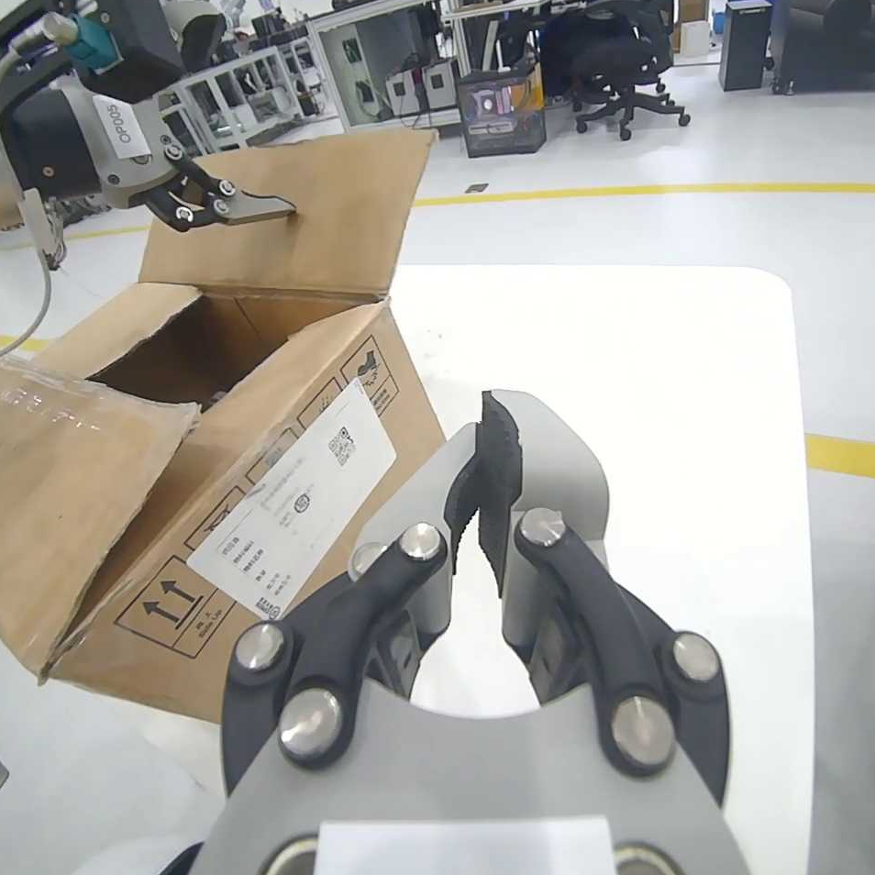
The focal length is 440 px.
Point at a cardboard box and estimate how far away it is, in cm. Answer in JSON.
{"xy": [73, 478], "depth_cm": 19.3}
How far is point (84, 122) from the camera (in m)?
0.226
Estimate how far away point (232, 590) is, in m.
0.220
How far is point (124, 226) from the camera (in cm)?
352.3
